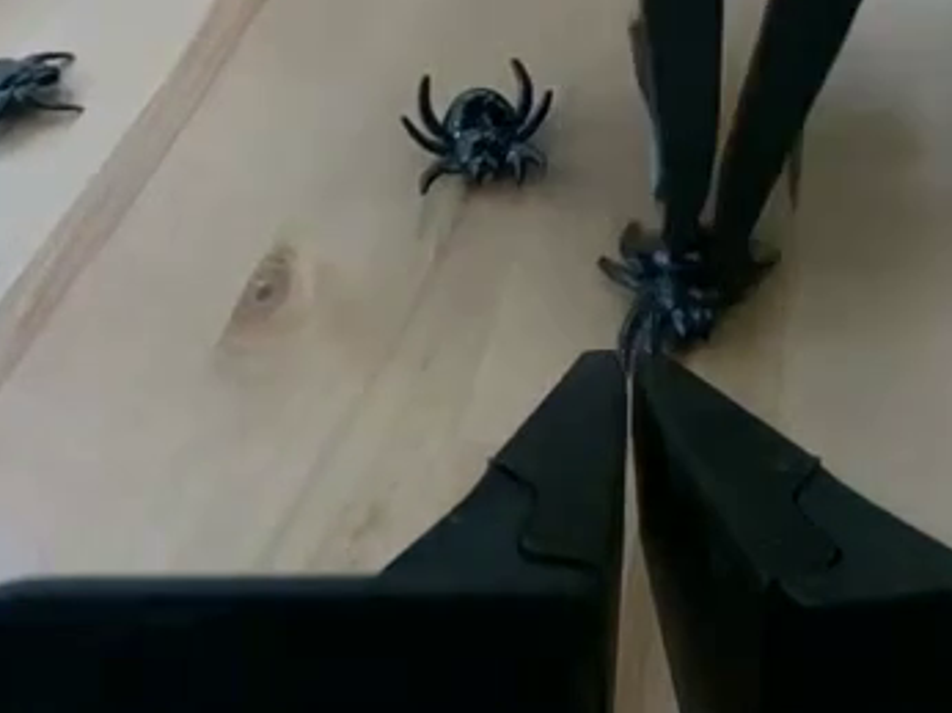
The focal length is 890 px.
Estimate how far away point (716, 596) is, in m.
0.070
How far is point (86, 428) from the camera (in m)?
0.134
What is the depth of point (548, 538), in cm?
6.3
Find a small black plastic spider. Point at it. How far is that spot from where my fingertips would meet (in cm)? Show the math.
Where the fingertips would meet: at (629, 392), depth ≈ 11.0 cm
Small black plastic spider: at (683, 284), depth ≈ 13.4 cm
Ahead = object depth - fingertip depth = 13.4 - 11.0 = 2.4 cm
Right of the fingertips ≈ 1.0 cm
Down from the fingertips ≈ -1.2 cm
Total distance = √(ahead² + right² + down²) = √(2.4² + 1.0² + (-1.2)²) = 2.9 cm
